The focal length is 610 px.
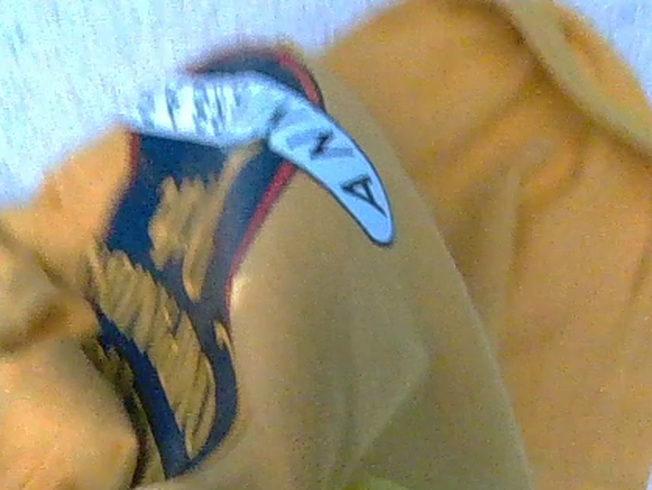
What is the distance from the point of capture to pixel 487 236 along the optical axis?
222mm

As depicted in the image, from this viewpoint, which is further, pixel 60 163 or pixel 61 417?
pixel 60 163

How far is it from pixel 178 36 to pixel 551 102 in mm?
164

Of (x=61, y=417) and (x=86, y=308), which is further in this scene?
(x=86, y=308)

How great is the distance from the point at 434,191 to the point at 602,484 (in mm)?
118

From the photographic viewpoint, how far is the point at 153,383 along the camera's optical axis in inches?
7.70

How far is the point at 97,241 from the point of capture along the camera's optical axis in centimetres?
24.3

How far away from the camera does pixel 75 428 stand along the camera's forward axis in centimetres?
20.5

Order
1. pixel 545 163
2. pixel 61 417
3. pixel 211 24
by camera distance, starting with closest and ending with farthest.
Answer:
pixel 61 417 → pixel 545 163 → pixel 211 24

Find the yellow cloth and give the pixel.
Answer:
(398,359)

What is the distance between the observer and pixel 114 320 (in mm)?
221

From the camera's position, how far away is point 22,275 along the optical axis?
25.2 cm

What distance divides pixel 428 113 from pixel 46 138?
0.180 metres

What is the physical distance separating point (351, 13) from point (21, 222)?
0.569 ft

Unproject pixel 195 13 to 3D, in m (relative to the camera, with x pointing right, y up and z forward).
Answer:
(-0.059, 0.105, 0.280)

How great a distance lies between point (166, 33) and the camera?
281mm

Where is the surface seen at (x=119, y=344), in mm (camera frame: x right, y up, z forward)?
(-75, -36, 217)

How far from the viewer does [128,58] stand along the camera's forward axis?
284mm
